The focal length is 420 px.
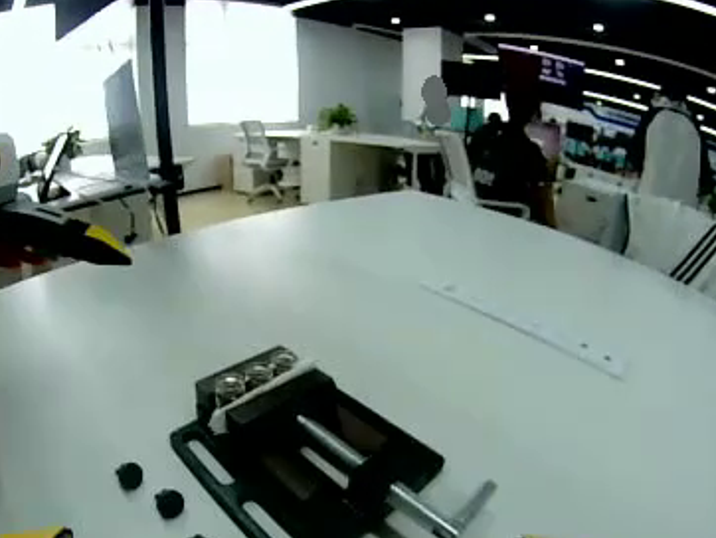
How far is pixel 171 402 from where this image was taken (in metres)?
0.309

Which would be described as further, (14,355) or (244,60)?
(244,60)

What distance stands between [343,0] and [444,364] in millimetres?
5888

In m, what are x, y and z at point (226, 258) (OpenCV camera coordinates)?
(-0.205, -0.020, 0.639)

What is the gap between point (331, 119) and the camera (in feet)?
14.308

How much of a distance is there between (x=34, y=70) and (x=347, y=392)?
4.499 m

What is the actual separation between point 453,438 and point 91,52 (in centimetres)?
466.4

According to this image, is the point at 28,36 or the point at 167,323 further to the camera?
the point at 28,36

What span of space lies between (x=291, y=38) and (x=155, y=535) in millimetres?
5788

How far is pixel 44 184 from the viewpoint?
663 mm

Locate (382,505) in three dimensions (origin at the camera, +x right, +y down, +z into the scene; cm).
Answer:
(1.9, 13.2, 21.2)

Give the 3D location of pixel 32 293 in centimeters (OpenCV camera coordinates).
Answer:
(-48.0, 1.9, 48.9)

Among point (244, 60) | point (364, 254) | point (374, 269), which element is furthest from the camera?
point (244, 60)

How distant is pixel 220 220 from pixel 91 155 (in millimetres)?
1542

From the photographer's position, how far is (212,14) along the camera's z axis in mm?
4141

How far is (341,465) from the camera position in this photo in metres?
0.231

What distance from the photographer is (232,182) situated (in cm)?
492.0

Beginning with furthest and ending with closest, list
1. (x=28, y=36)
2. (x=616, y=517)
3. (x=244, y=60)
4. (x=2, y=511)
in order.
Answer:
(x=244, y=60) > (x=28, y=36) > (x=616, y=517) > (x=2, y=511)

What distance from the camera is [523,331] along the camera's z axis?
0.484 meters

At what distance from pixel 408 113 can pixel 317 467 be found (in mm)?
5850

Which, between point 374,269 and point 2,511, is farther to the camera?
point 374,269

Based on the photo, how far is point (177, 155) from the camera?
4353 millimetres

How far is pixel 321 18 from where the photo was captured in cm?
514.9
